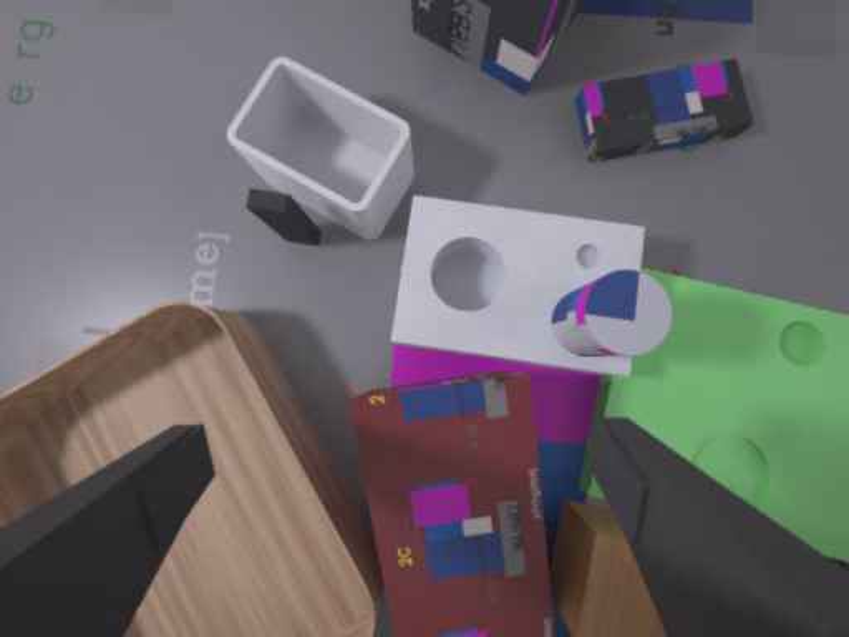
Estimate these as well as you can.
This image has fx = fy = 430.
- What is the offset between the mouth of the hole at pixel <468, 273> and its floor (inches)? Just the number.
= 1
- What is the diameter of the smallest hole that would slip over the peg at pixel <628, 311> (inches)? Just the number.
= 1
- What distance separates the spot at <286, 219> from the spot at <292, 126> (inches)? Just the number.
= 3
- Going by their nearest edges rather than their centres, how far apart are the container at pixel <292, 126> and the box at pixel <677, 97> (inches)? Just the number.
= 4
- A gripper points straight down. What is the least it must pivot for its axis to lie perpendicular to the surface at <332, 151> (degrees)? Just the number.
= 0
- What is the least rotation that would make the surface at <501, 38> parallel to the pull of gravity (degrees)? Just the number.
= 0
